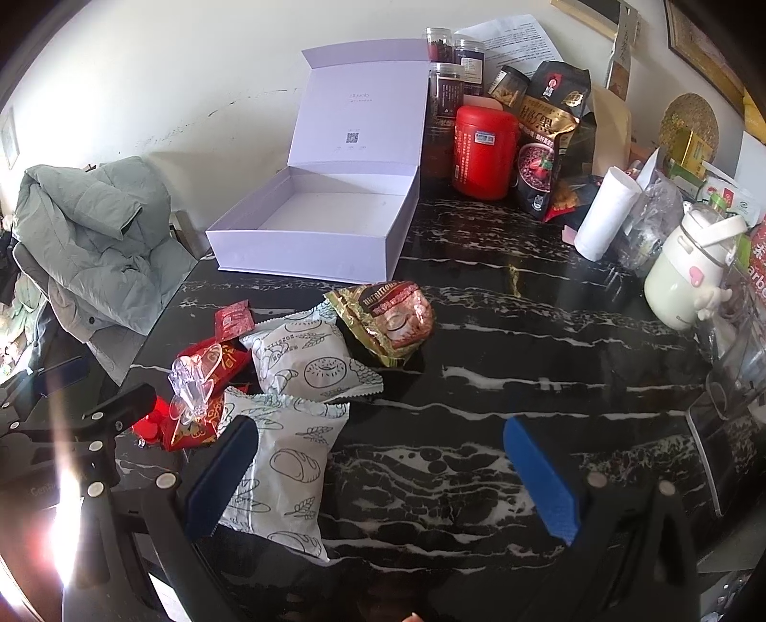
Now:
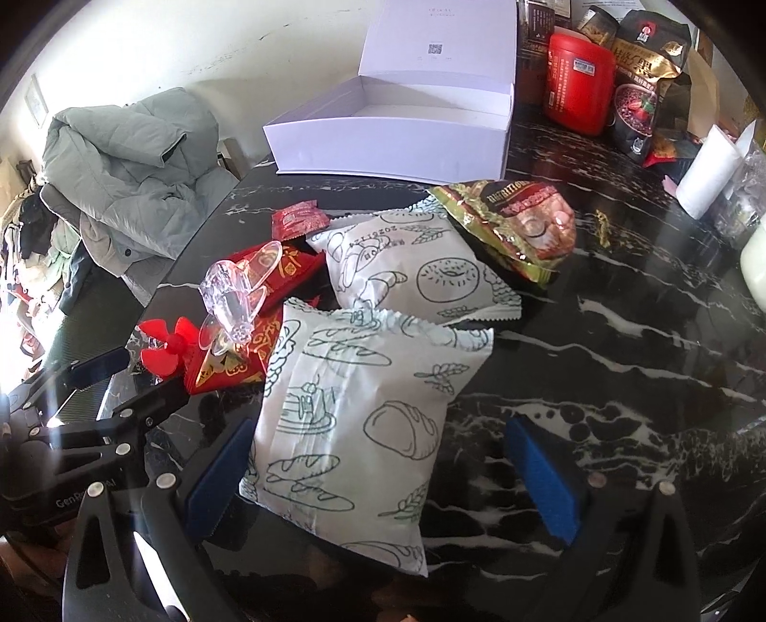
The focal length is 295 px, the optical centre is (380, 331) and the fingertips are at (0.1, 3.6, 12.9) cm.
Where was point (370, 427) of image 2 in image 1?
[273, 463]
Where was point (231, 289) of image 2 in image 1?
[191, 380]
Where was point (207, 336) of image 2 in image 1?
[175, 410]
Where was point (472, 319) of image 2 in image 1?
[342, 397]
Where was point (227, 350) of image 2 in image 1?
[191, 421]
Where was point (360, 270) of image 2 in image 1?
[270, 368]
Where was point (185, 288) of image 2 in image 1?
[154, 370]
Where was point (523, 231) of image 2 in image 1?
[387, 326]
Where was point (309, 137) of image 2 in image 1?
[240, 243]
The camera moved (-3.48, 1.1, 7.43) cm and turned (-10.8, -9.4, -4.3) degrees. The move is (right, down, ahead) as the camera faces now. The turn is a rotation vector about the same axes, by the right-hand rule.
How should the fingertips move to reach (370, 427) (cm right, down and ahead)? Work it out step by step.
Match in image 1: (273, 463)
Lens distortion: too large to triangulate
Estimated depth ≈ 8.5 cm
Right of the camera = (x - centre x) * depth / focal length = (370 - 380) * 8.5 / 295 = -0.3 cm
Down from the camera = (y - centre y) * depth / focal length = (427 - 331) * 8.5 / 295 = 2.8 cm
Offset = (right, down, depth) - fingertips = (-0.3, 2.8, 8.5) - (0.1, 3.6, 12.9) = (-0.4, -0.8, -4.4) cm
Between the fingers? no
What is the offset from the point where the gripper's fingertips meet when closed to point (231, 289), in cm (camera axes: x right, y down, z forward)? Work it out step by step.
Match in image 1: (191, 380)
Lens distortion: too large to triangulate
Estimated depth ≈ 13.6 cm
Right of the camera ≈ -7.6 cm
Down from the camera ≈ -2.2 cm
Offset = (right, down, depth) - fingertips = (-7.6, -2.2, 13.6) - (0.1, 3.6, 12.9) = (-7.7, -5.8, 0.7) cm
Between the fingers? no
